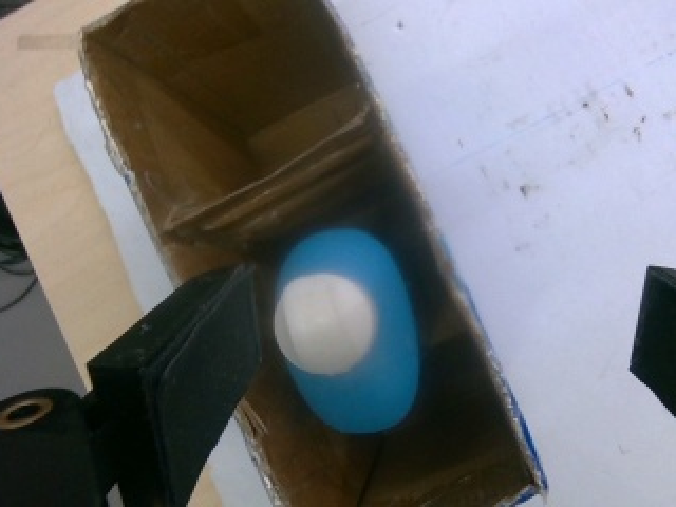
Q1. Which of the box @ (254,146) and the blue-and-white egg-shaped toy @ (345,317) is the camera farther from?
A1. box

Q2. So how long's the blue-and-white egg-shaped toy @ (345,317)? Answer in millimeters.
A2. 81

